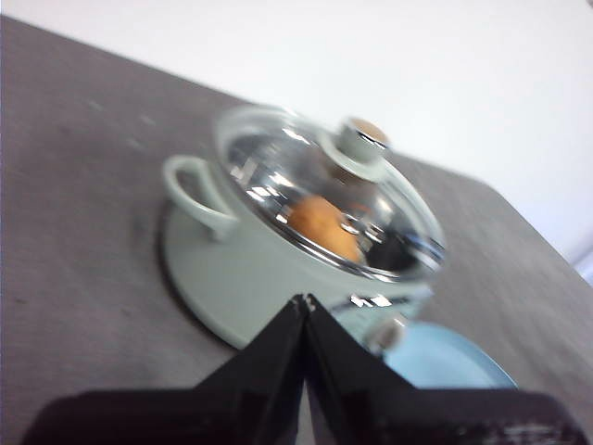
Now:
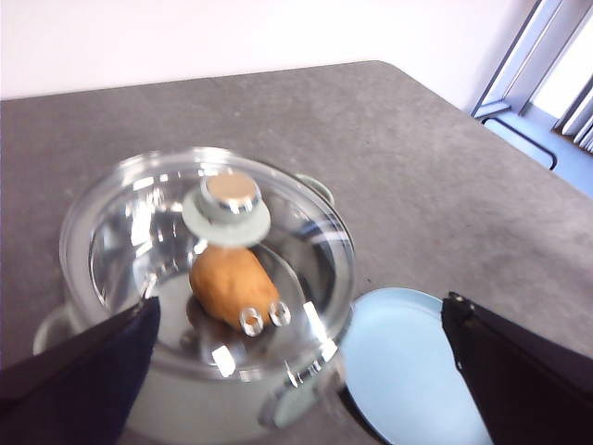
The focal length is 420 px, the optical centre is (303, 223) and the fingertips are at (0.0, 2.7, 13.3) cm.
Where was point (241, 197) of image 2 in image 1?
[373, 136]
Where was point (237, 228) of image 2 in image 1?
[358, 164]
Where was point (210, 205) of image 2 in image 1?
[351, 131]
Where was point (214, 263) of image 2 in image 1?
[313, 206]
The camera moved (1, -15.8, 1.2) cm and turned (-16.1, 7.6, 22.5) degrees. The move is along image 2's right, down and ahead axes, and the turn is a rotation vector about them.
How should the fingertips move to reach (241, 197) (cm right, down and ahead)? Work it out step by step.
Match in image 1: (373, 136)
Lens distortion: small
Corrected for the turn = (373, 136) rotated by (16.1, -7.6, -22.5) degrees = (255, -6)
Disparity in y = -6 - 197 = -203 px
Pixels from centre = -6 - 223 = -229 px
Depth = (focal length × move down - pixels from centre × move ahead) / disparity = (420 × (-15.8) - (-229) × 1.2) / (-203) = (-6636 - (-274.8)) / (-203) = -6361.2 / (-203) = 31.3 cm
Right of the camera = (x - centre x) × depth / focal length = (241 - 303) × 31.3 / 420 = -4.6 cm
Down from the camera = (y - centre y) × depth / focal length = (197 - 223) × 31.3 / 420 = -1.9 cm
Offset = (right, down, depth) - fingertips = (-4.6, -1.9, 31.3) - (0.0, 2.7, 13.3) = (-4.6, -4.6, 18.0) cm
Would closing now pinch that exact spot? no
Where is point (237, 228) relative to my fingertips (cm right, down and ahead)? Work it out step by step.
Match in image 1: (358, 164)
Lens distortion: small
Corrected for the turn = (358, 164) rotated by (16.1, -7.6, -22.5) degrees = (252, 31)
Disparity in y = 31 - 228 = -197 px
Pixels from centre = 31 - 223 = -192 px
Depth = (focal length × move down - pixels from centre × move ahead) / disparity = (420 × (-15.8) - (-192) × 1.2) / (-197) = (-6636 - (-230.4)) / (-197) = -6405.6 / (-197) = 32.5 cm
Right of the camera = (x - centre x) × depth / focal length = (237 - 303) × 32.5 / 420 = -5.1 cm
Down from the camera = (y - centre y) × depth / focal length = (228 - 223) × 32.5 / 420 = 0.4 cm
Offset = (right, down, depth) - fingertips = (-5.1, 0.4, 32.5) - (0.0, 2.7, 13.3) = (-5.1, -2.3, 19.2) cm
Would closing now pinch that exact spot? no
